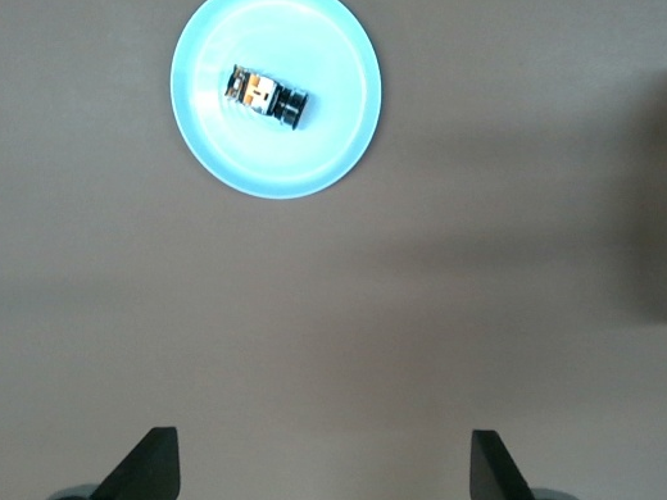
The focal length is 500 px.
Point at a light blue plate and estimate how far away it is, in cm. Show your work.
Pixel: (281, 27)
Opposite edges: (171, 87), (380, 87)
Apparent size = 380 - 171 = 209 px
True size: about 18.4 cm
Depth = focal length * true size / apparent size = 500 * 18.4 / 209 = 44.0 cm
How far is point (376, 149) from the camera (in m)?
0.47
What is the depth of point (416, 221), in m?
0.49
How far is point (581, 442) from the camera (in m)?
0.57
